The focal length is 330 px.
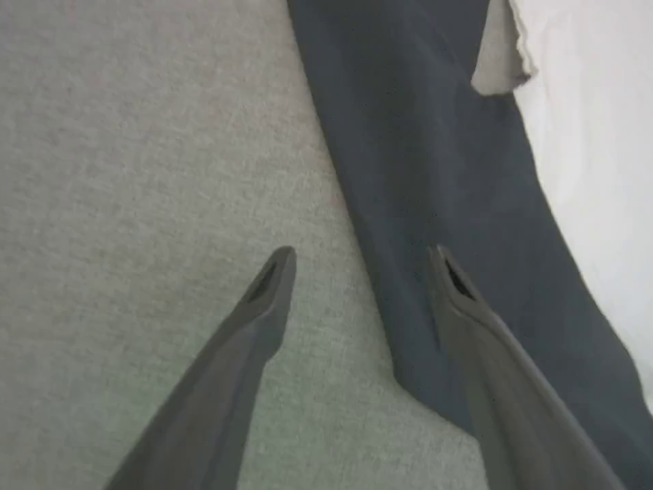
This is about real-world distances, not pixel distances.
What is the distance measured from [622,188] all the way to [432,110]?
0.428ft

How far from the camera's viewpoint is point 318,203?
0.497ft

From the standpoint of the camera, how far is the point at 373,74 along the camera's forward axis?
158 millimetres

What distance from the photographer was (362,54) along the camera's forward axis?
0.525 ft

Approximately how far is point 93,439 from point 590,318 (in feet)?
0.69

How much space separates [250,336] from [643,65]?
331 mm

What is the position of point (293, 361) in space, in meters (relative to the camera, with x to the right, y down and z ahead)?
(-0.013, 0.046, 0.136)

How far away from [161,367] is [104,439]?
0.03 metres

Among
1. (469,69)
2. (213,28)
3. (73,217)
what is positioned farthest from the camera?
(469,69)

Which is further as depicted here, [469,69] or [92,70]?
[469,69]

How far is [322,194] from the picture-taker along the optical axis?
0.500 ft

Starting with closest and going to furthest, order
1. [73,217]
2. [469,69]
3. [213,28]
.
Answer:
[73,217], [213,28], [469,69]

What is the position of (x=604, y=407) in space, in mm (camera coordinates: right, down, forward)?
(132, 78, 149)

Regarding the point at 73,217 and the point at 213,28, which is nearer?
the point at 73,217

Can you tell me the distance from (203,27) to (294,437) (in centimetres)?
18.6

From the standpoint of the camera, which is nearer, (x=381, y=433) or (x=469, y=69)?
(x=381, y=433)

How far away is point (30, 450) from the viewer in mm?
112

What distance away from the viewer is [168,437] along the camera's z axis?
0.193 ft

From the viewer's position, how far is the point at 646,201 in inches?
7.19

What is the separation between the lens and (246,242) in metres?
0.14

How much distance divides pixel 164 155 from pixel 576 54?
0.26 m

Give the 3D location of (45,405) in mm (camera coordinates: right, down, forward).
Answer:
(-96, 55, 117)

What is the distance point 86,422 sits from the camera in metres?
0.12
